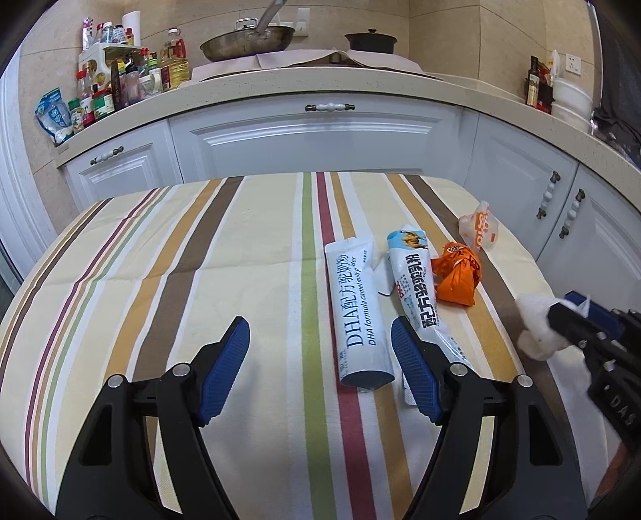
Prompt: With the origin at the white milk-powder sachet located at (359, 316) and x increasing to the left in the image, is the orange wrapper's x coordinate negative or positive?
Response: negative

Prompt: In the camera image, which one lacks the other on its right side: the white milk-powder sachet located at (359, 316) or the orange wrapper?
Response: the orange wrapper

